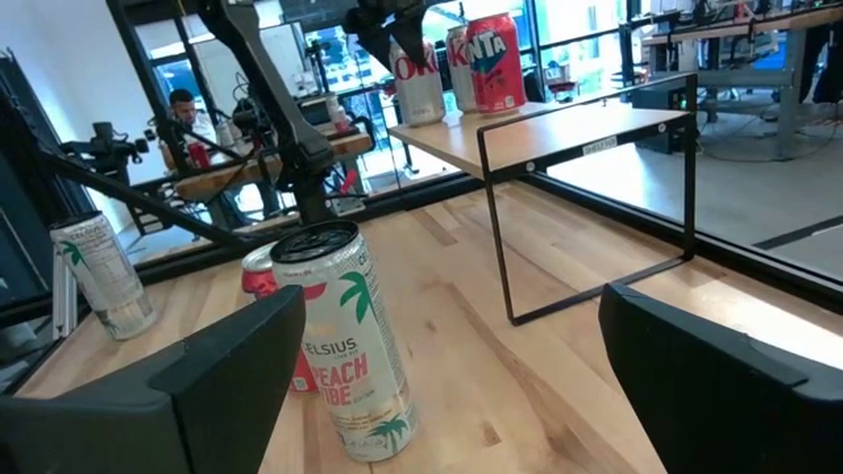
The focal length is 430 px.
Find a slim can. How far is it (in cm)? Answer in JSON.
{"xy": [320, 257], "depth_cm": 22.9}
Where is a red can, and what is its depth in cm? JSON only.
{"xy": [493, 33], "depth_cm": 52.5}
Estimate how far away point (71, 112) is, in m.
3.084
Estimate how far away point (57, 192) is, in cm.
67.3
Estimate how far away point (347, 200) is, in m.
0.814
